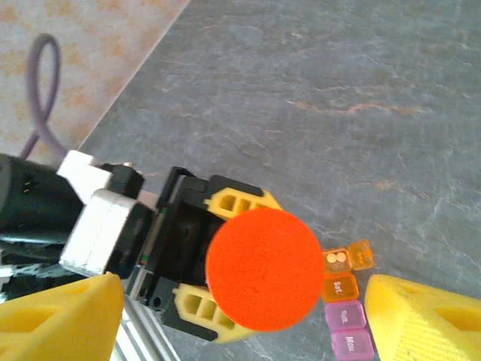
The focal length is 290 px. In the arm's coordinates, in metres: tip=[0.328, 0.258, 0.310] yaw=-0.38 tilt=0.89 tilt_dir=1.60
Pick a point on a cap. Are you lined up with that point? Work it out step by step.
Cap: at (264, 268)
Spot straight below the gripper: (274, 287)
Error right in the image ≈ -0.003 m
Error up in the image ≈ 0.007 m
Image right, in the arm's axes = (cos(yaw), sin(yaw)) = (cos(-0.38), sin(-0.38)) = (0.929, -0.371)
Image up, in the arm's axes = (-sin(yaw), cos(yaw)) = (0.371, 0.929)
Move = error right · image right + error up · image up = -0.003 · (0.929, -0.371) + 0.007 · (0.371, 0.929) = (0.000, 0.008) m
New position = tip + move = (0.328, 0.258) + (0.000, 0.008) = (0.328, 0.266) m
Distance to move = √(0.000² + 0.008²) = 0.008 m
Lined up (within 0.02 m)? 0.008 < 0.02, so yes
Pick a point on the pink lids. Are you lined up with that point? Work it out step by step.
Pink lids: at (347, 316)
Spot straight below the gripper: (274, 287)
Error right in the image ≈ -0.008 m, after correcting for the viewing angle (in raw pixels, the point is right of the landing spot)
Error up in the image ≈ -0.033 m
Image right, in the arm's axes = (cos(yaw), sin(yaw)) = (cos(-0.38), sin(-0.38)) = (0.929, -0.371)
Image up, in the arm's axes = (-sin(yaw), cos(yaw)) = (0.371, 0.929)
Move = error right · image right + error up · image up = -0.008 · (0.929, -0.371) + (-0.033) · (0.371, 0.929) = (-0.020, -0.028) m
New position = tip + move = (0.328, 0.258) + (-0.020, -0.028) = (0.308, 0.230) m
Distance to move = √((-0.020)² + (-0.028)²) = 0.034 m
Lined up (within 0.02 m)? 0.034 ≥ 0.02, so no
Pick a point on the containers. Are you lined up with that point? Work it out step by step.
Containers: at (344, 301)
Spot straight below the gripper: (274, 287)
Error right in the image ≈ -0.010 m, after correcting for the viewing angle (in raw pixels, the point is right of the landing spot)
Error up in the image ≈ -0.018 m
Image right, in the arm's axes = (cos(yaw), sin(yaw)) = (cos(-0.38), sin(-0.38)) = (0.929, -0.371)
Image up, in the arm's axes = (-sin(yaw), cos(yaw)) = (0.371, 0.929)
Move = error right · image right + error up · image up = -0.010 · (0.929, -0.371) + (-0.018) · (0.371, 0.929) = (-0.016, -0.013) m
New position = tip + move = (0.328, 0.258) + (-0.016, -0.013) = (0.312, 0.245) m
Distance to move = √((-0.016)² + (-0.013)²) = 0.021 m
Lined up (within 0.02 m)? 0.021 ≥ 0.02, so no
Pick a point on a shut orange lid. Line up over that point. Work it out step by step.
Shut orange lid: at (340, 286)
Spot straight below the gripper: (274, 287)
Error right in the image ≈ -0.013 m, after correcting for the viewing angle (in raw pixels, the point is right of the landing spot)
Error up in the image ≈ -0.003 m
Image right, in the arm's axes = (cos(yaw), sin(yaw)) = (cos(-0.38), sin(-0.38)) = (0.929, -0.371)
Image up, in the arm's axes = (-sin(yaw), cos(yaw)) = (0.371, 0.929)
Move = error right · image right + error up · image up = -0.013 · (0.929, -0.371) + (-0.003) · (0.371, 0.929) = (-0.013, 0.002) m
New position = tip + move = (0.328, 0.258) + (-0.013, 0.002) = (0.315, 0.260) m
Distance to move = √((-0.013)² + 0.002²) = 0.013 m
Already lined up (within 0.02 m)? 0.013 < 0.02, so yes
